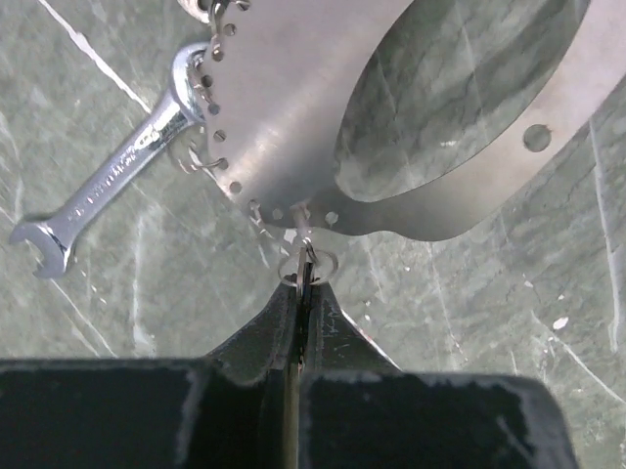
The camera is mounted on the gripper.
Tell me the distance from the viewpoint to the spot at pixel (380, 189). Estimated at 0.194 m.
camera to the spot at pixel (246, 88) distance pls The camera is 0.151 m from the spot at pixel (246, 88).
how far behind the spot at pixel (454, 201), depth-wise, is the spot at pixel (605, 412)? It's 0.075 m farther away.
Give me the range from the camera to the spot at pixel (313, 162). Looks like 0.157 m.
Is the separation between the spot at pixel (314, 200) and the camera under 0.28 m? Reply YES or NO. YES.
